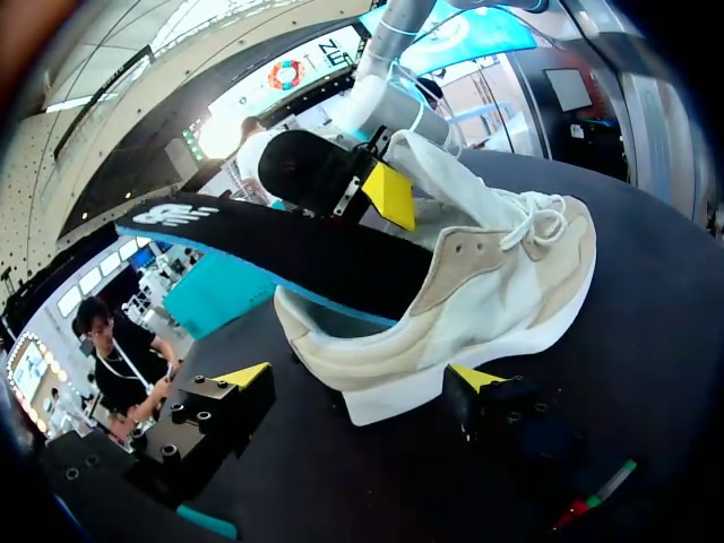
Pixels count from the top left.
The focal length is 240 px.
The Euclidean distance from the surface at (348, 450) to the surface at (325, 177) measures 0.227 meters.
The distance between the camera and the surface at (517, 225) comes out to 0.118 meters.
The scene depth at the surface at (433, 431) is 0.138 meters.
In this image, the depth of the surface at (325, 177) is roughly 0.192 meters.
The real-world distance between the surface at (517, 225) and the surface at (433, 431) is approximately 0.147 meters.
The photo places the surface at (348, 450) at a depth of 0.152 meters.
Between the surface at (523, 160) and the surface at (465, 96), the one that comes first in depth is the surface at (523, 160).
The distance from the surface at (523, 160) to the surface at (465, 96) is 3.677 meters.
